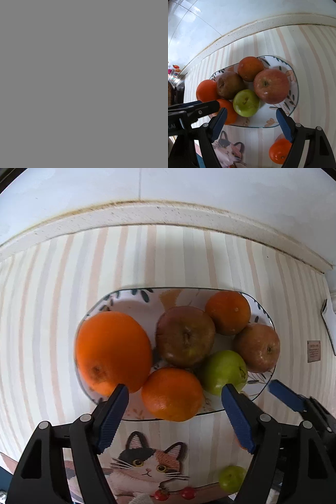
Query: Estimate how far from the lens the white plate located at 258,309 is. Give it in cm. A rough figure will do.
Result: 20 cm
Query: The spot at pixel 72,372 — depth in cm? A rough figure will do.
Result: 19 cm
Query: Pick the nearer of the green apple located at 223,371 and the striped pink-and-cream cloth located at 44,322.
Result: The green apple
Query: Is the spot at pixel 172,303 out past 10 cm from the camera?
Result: Yes
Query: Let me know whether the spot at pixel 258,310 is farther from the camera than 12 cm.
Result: Yes
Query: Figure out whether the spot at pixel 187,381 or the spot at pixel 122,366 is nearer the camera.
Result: The spot at pixel 122,366
